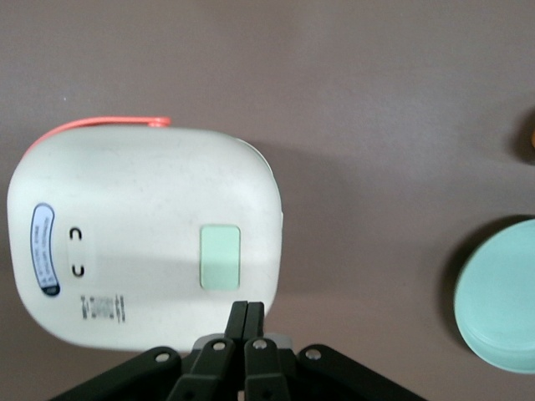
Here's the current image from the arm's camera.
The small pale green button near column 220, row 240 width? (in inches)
1.0 inches
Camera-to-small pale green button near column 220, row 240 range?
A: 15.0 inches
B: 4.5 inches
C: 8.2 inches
C
